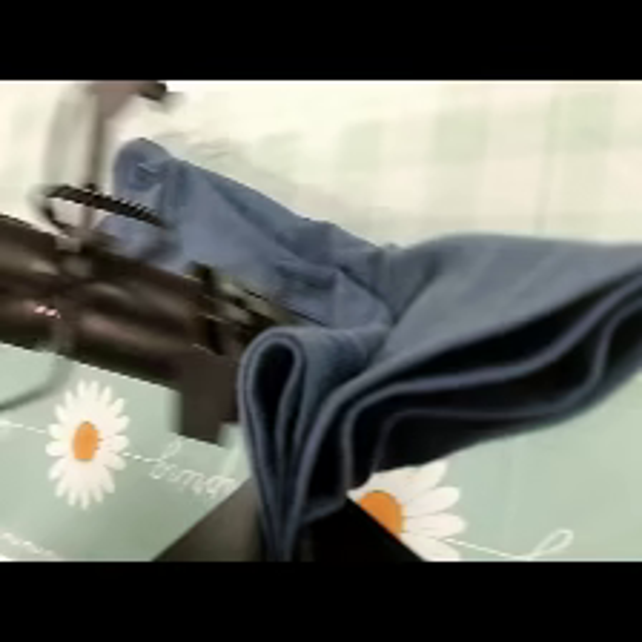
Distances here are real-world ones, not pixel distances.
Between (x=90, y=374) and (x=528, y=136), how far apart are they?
16.92 inches

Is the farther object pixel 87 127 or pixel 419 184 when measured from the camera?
pixel 87 127

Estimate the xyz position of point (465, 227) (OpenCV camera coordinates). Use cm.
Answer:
(12.5, -8.6, 44.0)

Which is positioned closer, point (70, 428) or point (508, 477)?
point (508, 477)

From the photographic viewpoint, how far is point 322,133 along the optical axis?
20.33 inches

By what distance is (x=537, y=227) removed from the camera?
41.4 centimetres

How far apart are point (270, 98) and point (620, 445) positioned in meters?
0.379

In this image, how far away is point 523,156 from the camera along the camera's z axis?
16.65 inches

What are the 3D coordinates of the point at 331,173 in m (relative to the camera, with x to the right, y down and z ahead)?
(0.040, -0.142, 0.507)

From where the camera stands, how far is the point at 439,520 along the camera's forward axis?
41.9 cm

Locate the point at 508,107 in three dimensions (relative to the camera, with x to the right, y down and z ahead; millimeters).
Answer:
(151, -163, 432)

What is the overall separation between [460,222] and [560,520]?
200 millimetres

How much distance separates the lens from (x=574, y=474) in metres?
0.379

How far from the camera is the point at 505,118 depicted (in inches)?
17.00

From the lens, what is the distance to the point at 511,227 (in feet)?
1.388

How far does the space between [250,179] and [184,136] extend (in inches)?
3.86

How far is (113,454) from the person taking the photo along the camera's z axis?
1.936ft

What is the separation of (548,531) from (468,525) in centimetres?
4.7

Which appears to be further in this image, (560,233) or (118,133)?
(118,133)

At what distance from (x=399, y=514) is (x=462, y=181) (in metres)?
0.227

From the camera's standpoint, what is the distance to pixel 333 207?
50.2cm
